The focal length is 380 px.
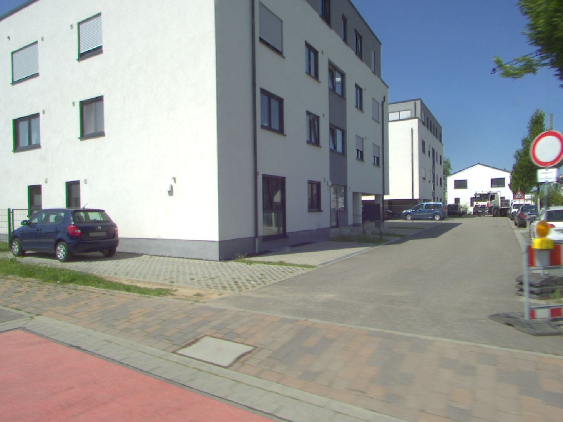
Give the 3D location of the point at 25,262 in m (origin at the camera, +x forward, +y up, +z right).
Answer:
(10.09, -1.34, -6.94)

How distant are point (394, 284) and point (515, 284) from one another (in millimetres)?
2460

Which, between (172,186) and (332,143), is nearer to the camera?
(172,186)

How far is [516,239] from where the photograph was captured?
17.8m

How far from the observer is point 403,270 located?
9188 millimetres

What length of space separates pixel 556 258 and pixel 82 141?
14717 mm

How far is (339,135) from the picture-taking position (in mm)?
20626

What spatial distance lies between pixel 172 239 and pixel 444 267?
7.93 meters

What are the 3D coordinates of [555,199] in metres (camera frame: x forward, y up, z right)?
(25.29, 0.71, 18.13)

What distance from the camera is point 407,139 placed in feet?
126

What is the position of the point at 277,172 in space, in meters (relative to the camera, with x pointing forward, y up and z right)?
(13.73, 1.34, -0.16)

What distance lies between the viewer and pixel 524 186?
33955mm

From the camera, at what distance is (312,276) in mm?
8343

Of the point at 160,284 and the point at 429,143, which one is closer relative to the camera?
the point at 160,284

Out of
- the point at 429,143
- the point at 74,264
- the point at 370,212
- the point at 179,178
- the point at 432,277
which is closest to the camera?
the point at 432,277

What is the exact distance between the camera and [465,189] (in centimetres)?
6149

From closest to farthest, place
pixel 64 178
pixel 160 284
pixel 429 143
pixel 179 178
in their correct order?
pixel 160 284
pixel 179 178
pixel 64 178
pixel 429 143

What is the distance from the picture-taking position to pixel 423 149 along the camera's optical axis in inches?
1612

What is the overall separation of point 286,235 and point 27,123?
41.3 feet

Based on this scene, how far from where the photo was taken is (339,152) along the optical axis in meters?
19.3

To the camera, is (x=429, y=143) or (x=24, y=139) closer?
(x=24, y=139)

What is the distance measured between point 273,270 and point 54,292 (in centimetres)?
455

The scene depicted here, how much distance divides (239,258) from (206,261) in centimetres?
94
